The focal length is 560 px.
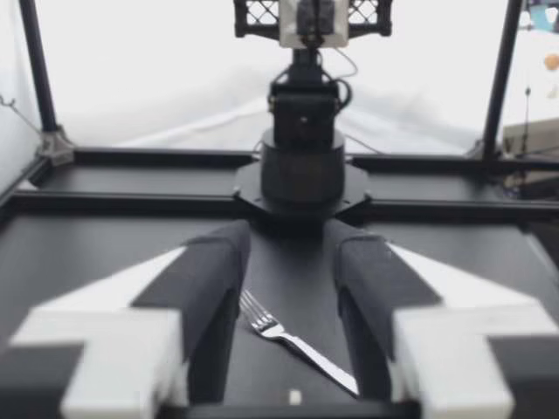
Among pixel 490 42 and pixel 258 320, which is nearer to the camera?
pixel 258 320

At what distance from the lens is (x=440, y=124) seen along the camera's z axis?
3.293 ft

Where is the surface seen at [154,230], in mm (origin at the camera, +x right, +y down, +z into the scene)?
(-190, 31, 742)

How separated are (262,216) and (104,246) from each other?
0.20 m

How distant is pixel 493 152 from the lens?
90.5 centimetres

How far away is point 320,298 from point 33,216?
1.404 feet

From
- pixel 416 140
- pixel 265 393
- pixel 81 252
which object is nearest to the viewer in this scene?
pixel 265 393

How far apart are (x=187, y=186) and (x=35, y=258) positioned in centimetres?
25.0

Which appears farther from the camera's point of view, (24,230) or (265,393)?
(24,230)

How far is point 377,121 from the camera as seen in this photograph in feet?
3.34

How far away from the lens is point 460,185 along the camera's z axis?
0.86 m

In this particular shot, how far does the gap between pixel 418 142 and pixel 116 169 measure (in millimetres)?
533

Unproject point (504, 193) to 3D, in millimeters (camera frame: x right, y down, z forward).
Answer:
(316, -20, 850)

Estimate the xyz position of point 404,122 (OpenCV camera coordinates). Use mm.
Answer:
(196, -152, 1012)

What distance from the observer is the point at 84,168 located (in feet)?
2.94

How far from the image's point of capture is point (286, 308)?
593 mm

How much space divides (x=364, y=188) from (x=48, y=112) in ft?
1.74

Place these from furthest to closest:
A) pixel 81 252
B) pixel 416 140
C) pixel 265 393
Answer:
pixel 416 140
pixel 81 252
pixel 265 393

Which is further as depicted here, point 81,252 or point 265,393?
point 81,252

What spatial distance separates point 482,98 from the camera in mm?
969

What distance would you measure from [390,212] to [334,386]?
0.33 metres

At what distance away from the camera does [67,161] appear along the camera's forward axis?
3.018 feet

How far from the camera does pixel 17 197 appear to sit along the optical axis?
780 mm
